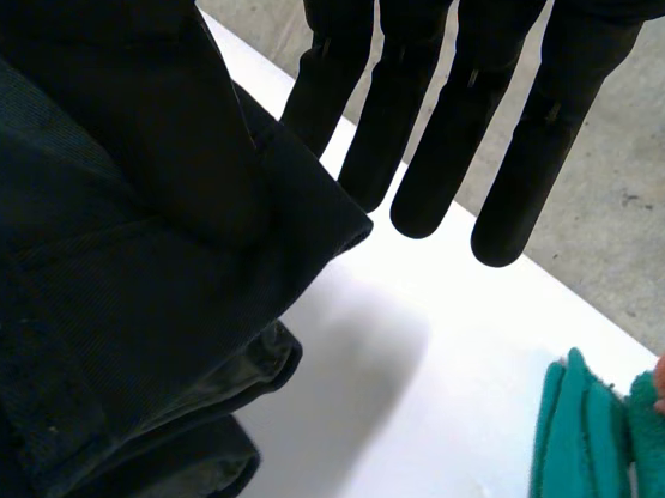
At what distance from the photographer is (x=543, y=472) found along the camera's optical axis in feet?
0.66

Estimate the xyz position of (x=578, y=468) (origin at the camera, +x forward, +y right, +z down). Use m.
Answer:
(0.199, 0.107, 0.096)

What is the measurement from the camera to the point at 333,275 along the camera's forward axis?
0.856ft

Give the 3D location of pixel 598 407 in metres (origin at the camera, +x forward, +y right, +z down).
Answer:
(0.238, 0.138, 0.083)

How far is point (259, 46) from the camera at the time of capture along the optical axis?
0.54 meters

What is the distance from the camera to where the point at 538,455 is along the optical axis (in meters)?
0.21

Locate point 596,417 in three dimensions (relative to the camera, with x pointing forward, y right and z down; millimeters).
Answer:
(231, 133, 85)

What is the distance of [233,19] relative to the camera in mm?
542

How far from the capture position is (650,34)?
40.0 centimetres

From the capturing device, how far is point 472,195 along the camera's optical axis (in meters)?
0.50

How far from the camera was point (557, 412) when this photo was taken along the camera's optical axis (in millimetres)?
236

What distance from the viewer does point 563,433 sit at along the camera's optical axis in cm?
21.9
